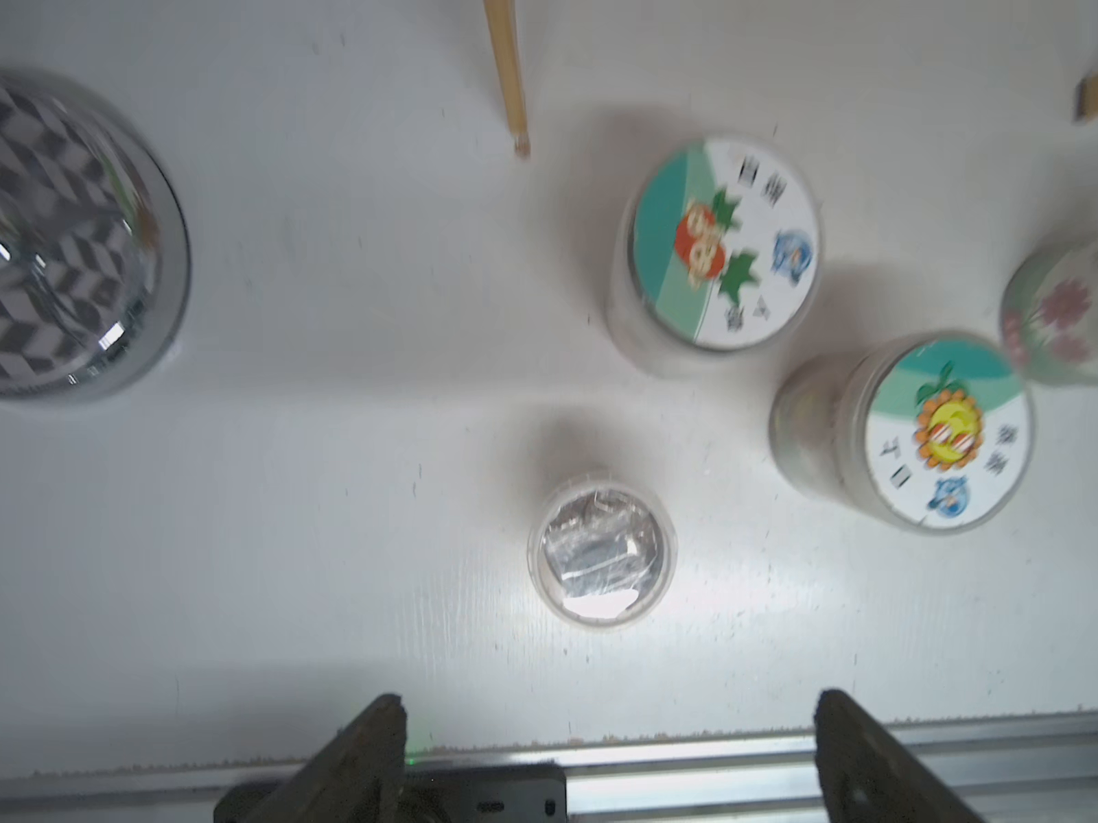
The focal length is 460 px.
The physical width of the small foil-topped cup comes out to 6 centimeters.
distance from the small foil-topped cup at (601, 551) to the red-fruit-lid jar at (724, 244) is roughly 13 centimeters
